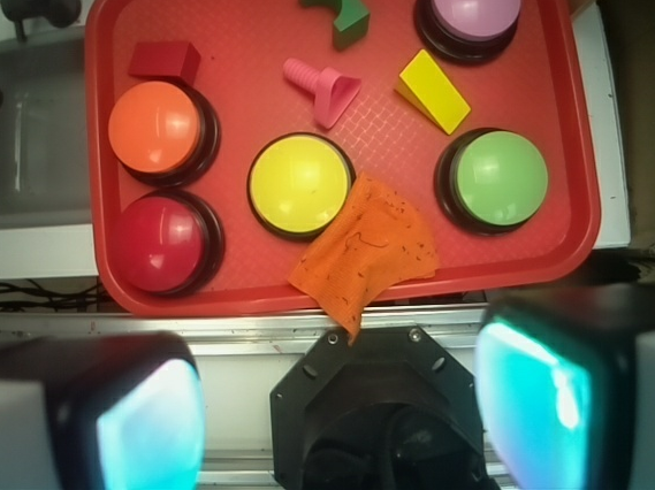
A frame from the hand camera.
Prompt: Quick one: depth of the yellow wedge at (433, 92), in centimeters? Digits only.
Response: 29.9

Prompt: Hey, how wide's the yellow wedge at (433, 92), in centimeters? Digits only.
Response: 3.4

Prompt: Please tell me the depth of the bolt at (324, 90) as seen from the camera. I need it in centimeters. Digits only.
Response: 27.2

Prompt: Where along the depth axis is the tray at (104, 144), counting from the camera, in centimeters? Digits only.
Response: 30.1

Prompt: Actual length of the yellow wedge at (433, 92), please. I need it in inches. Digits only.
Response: 2.5

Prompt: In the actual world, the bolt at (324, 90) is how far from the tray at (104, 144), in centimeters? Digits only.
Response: 18.6

